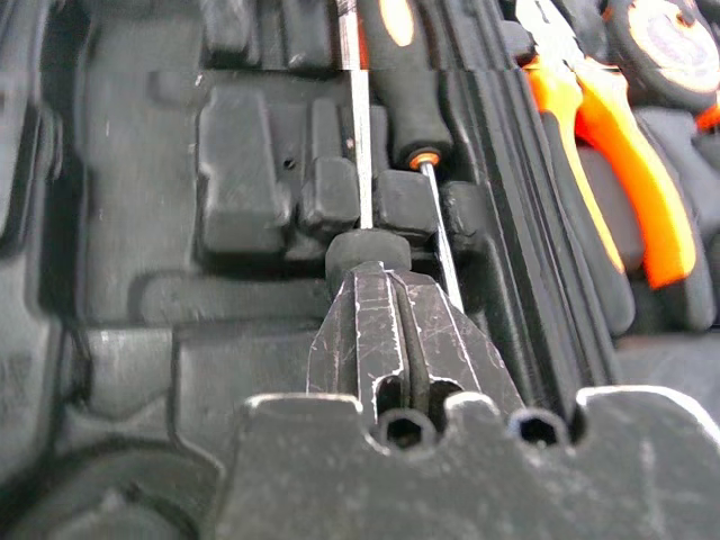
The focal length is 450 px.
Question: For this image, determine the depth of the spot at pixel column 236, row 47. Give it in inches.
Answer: around 5.6 inches

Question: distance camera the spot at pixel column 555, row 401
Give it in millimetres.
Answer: around 115 millimetres

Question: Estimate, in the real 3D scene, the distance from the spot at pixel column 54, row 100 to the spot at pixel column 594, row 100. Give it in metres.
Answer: around 0.176 metres

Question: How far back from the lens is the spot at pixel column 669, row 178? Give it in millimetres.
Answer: around 156 millimetres

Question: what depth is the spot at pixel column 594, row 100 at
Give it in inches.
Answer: around 6.5 inches

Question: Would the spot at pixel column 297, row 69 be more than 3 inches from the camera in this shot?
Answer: yes

